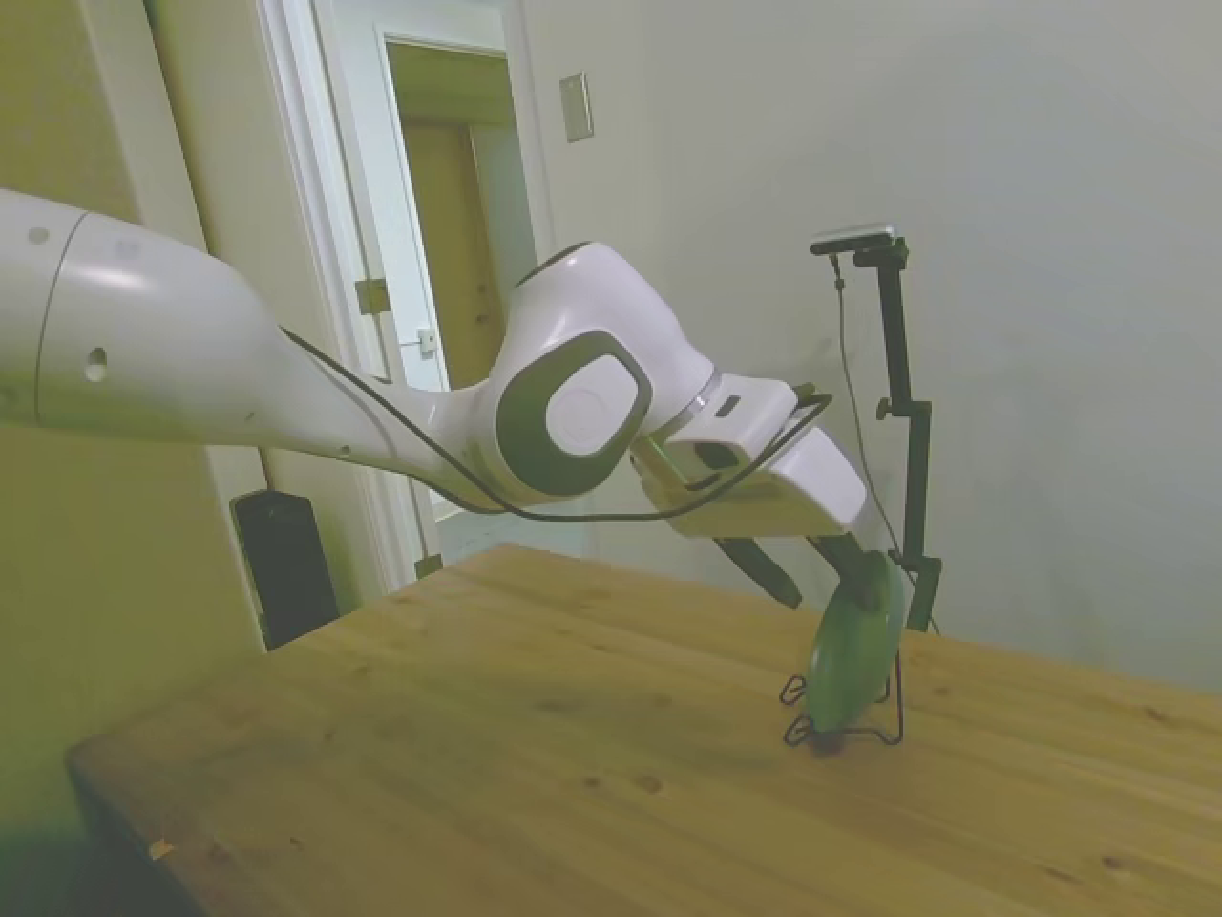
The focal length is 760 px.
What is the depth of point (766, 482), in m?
0.512
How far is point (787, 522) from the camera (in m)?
0.527
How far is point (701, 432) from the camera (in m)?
0.499
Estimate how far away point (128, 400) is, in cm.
35.3
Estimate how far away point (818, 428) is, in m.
0.491
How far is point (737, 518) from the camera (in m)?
0.569
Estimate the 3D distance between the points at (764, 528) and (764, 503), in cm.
3.2
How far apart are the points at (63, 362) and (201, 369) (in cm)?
5.4
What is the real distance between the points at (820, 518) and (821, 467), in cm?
3.7
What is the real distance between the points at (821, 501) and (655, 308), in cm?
16.6
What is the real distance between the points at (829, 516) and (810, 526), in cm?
2.8
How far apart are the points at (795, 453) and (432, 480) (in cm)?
25.4
